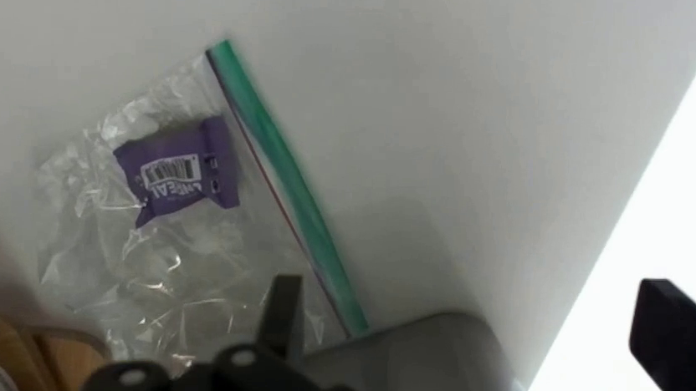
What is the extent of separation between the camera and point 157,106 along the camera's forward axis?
0.333m

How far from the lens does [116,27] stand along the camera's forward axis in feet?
1.050

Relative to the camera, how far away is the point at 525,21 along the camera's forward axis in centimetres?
33.3

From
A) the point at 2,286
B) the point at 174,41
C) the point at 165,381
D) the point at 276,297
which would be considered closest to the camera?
the point at 165,381

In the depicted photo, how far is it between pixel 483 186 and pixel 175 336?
20.6 cm

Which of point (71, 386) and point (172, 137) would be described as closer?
point (172, 137)

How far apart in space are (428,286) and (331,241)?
0.231ft

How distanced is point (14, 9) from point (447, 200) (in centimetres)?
25.1

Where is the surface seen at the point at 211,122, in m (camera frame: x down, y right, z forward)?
(-0.039, -0.074, 0.335)

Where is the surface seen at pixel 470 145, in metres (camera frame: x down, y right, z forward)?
(-0.028, 0.071, 0.356)

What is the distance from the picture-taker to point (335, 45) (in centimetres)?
33.1

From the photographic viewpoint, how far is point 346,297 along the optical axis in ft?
1.206

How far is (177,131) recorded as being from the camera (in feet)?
1.096

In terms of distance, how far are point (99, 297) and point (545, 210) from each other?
0.273 meters

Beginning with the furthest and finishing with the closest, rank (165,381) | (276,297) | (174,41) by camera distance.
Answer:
(174,41)
(276,297)
(165,381)

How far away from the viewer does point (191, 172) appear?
0.326 metres

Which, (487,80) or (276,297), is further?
(487,80)

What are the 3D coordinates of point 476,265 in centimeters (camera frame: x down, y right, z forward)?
(4.4, 8.1, 38.3)

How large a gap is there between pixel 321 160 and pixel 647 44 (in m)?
0.191

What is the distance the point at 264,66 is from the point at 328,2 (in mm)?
47

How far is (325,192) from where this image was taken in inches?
14.11

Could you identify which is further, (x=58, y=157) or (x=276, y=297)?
(x=58, y=157)

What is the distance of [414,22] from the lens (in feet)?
1.082
